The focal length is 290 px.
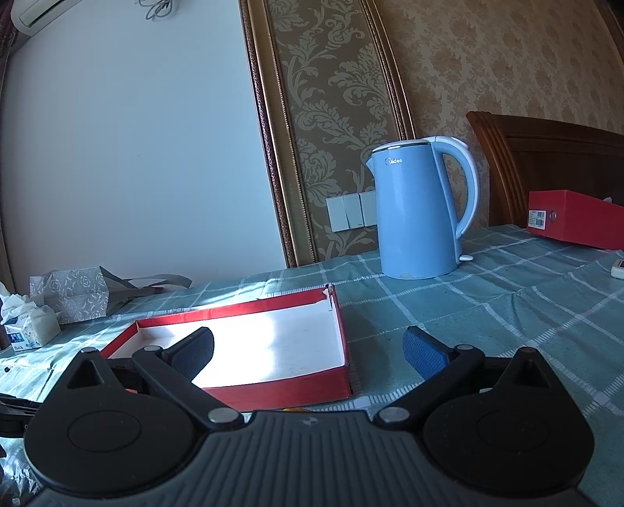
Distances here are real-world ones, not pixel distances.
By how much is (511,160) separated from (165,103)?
106.0 centimetres

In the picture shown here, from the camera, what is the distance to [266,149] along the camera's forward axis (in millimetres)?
697

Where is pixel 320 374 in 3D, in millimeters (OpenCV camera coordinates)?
(8, 88, 212)

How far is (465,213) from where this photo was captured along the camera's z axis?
435 mm

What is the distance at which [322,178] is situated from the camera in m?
0.732

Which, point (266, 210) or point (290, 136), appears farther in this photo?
point (266, 210)

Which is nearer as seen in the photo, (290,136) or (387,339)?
(387,339)

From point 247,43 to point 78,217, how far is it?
79.3 cm

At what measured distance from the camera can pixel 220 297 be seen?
0.574m

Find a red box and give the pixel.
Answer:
(577, 218)

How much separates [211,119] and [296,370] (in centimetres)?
72.4

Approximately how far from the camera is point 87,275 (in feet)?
1.720

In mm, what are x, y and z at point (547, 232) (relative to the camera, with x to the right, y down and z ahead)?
(479, -54, 441)

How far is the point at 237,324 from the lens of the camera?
15.34 inches

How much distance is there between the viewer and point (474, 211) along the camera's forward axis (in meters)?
0.420

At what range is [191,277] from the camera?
801mm

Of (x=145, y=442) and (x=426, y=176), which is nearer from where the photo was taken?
(x=145, y=442)

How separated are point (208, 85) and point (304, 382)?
827mm
